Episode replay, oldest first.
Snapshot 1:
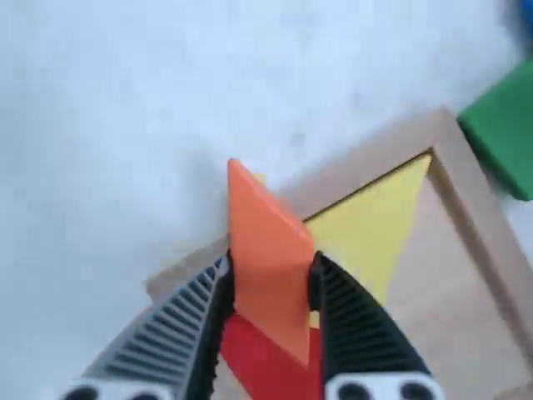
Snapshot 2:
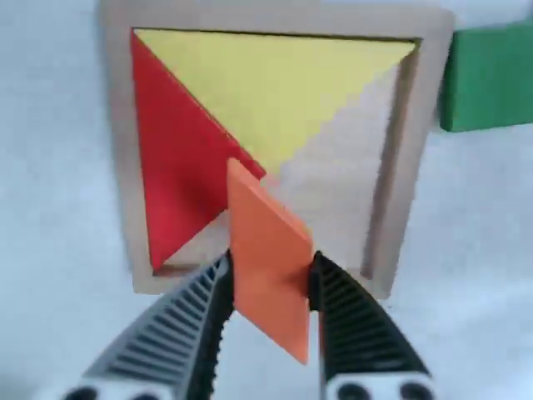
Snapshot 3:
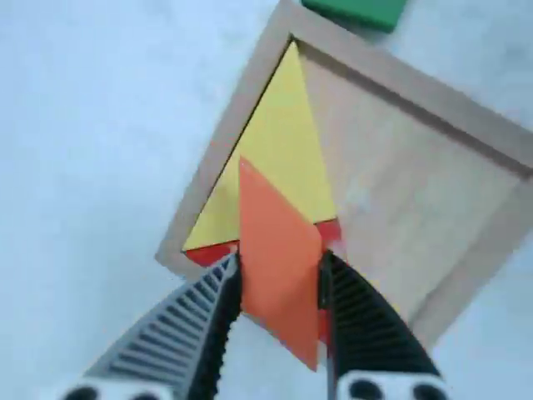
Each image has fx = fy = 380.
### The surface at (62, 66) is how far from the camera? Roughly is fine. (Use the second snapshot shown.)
14 centimeters

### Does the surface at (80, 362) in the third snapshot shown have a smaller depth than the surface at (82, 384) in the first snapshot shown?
No

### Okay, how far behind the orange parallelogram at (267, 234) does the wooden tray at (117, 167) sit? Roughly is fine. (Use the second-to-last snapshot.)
4 centimeters

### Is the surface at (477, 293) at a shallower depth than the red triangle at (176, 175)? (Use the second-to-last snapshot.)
No

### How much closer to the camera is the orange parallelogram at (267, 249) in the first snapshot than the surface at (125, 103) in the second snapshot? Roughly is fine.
2 centimeters

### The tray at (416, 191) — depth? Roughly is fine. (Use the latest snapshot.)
14 centimeters

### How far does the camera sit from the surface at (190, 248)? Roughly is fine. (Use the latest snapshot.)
16 centimeters

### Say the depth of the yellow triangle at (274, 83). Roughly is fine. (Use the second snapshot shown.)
13 centimeters

